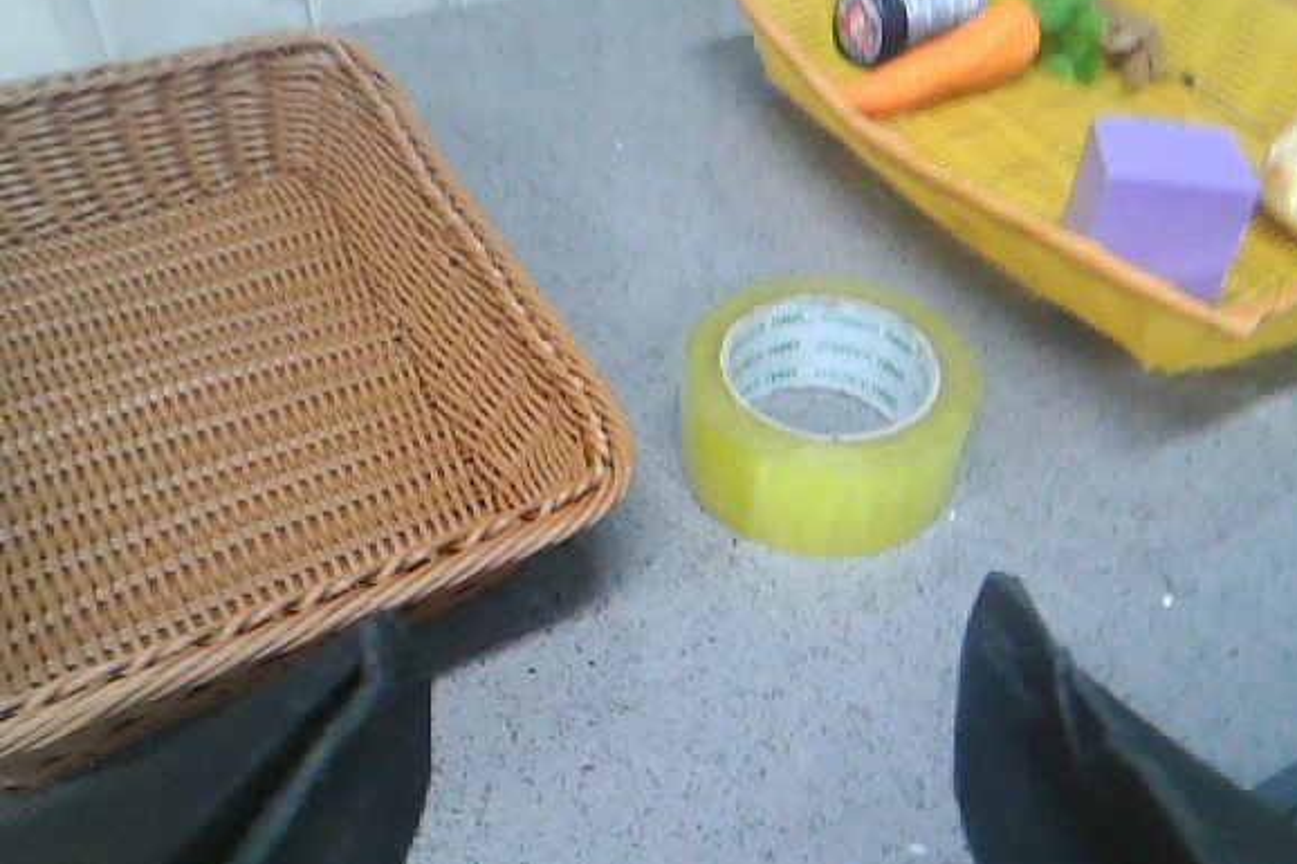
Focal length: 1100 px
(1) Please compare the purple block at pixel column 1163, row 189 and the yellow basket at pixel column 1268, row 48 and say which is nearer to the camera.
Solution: purple block
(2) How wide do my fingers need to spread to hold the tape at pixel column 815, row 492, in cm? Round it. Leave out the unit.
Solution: 10
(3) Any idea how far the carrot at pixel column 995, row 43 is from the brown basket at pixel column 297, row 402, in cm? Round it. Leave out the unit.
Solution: 42
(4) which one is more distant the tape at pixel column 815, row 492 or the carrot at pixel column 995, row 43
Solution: carrot
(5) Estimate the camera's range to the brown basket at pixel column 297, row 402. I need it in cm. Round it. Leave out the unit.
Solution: 43
